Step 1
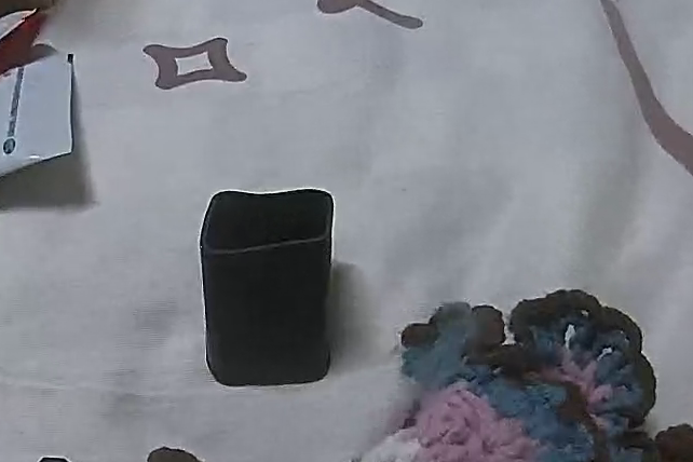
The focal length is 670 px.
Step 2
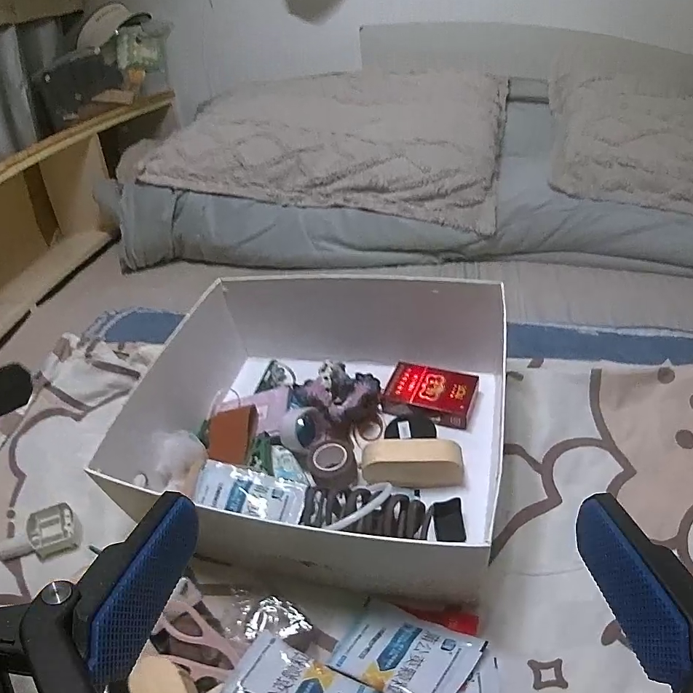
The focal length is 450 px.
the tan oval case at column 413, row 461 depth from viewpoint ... 0.363 m
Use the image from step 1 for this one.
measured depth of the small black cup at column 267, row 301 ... 0.118 m
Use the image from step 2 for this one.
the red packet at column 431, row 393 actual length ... 0.090 m
